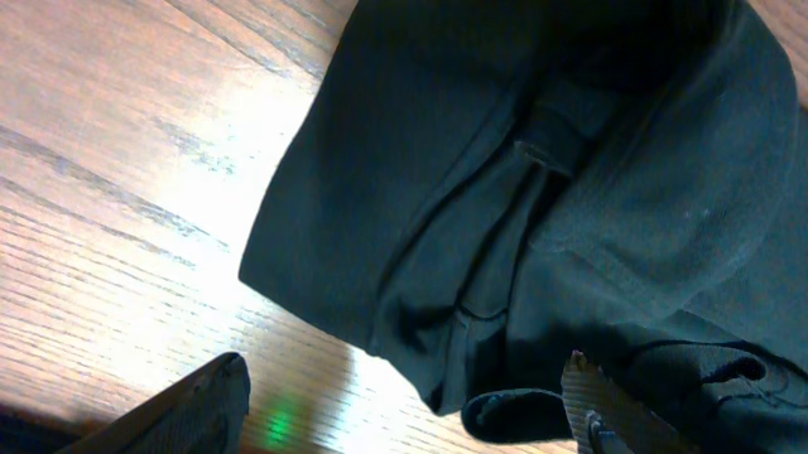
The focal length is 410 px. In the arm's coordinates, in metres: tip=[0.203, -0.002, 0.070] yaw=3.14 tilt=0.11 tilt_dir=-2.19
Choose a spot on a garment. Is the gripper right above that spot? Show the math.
Garment: at (534, 206)
Spot straight below the gripper: (392, 247)
Gap right in the image ≈ 0.051 m
Gap up in the image ≈ 0.021 m
Image right, in the arm's axes = (cos(yaw), sin(yaw)) = (cos(3.14), sin(3.14)) = (-1.000, 0.002)
Image up, in the arm's axes = (-sin(yaw), cos(yaw)) = (-0.002, -1.000)
Move = gap right × image right + gap up × image up = 0.051 × (-1.000, 0.002) + 0.021 × (-0.002, -1.000) = (-0.051, -0.021) m
Target = tip + move = (0.203, -0.002) + (-0.051, -0.021) = (0.152, -0.023) m
Length of the move = √((-0.051)² + (-0.021)²) = 0.055 m
Lined up (within 0.02 m)? 0.055 ≥ 0.02, so no
